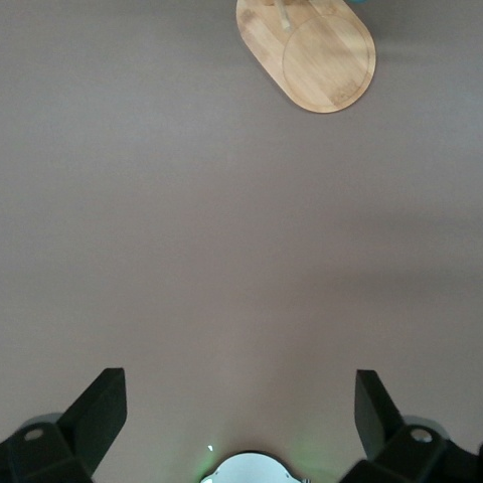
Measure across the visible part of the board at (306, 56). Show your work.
Physical size ≈ 16.7 cm
Endpoints: (255, 56), (375, 56)
Apparent size = 375 - 255 = 120 px
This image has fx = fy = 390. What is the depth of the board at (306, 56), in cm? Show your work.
Depth = focal length × physical size / apparent size = 390 × 16.7 / 120 = 54.3 cm
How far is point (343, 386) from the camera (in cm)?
65.7
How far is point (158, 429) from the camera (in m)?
0.691
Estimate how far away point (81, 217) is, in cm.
61.4
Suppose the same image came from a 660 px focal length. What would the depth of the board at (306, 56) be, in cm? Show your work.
Depth = focal length × physical size / apparent size = 660 × 16.7 / 120 = 91.8 cm
